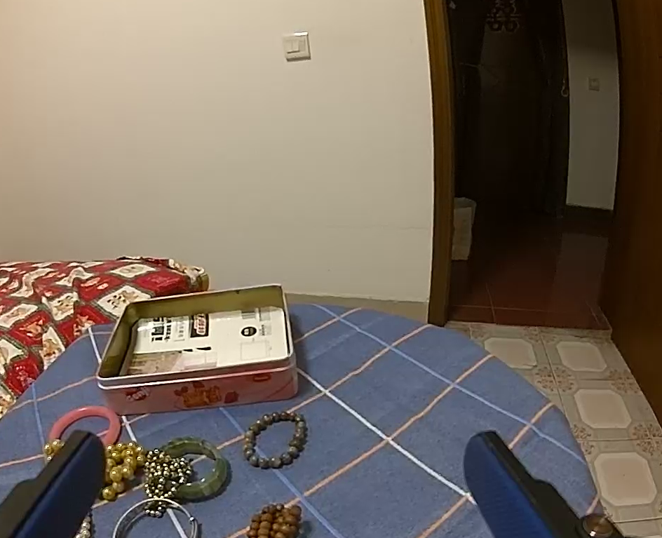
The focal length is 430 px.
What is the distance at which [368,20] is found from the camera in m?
1.249

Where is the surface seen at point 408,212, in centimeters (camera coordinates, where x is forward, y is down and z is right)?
(149.7, -20.0, 27.5)

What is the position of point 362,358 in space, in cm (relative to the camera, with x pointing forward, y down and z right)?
(44.6, 9.3, 3.4)

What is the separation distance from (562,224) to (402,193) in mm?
1953

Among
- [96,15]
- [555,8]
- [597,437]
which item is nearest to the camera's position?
[597,437]

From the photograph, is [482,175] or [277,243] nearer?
[277,243]

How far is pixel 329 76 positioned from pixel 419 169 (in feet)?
1.424

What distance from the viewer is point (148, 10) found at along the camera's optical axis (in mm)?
1334

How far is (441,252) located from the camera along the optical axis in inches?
60.44

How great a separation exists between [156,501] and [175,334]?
9.73 inches

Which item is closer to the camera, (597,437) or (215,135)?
(597,437)

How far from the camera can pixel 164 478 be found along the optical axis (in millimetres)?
281

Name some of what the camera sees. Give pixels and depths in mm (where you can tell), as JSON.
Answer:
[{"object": "grey bead bracelet", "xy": [277, 439]}, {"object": "blue checked cloth", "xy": [435, 417], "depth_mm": 356}, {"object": "green bangle", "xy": [207, 475]}, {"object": "silver bangle", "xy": [155, 536]}, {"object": "open pink tin", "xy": [200, 350], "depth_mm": 471}]

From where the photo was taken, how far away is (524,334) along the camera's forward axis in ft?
5.071

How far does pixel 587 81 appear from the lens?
7.997 feet

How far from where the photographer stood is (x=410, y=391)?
1.280 feet

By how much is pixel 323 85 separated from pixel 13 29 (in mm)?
1570

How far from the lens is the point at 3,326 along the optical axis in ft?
1.760
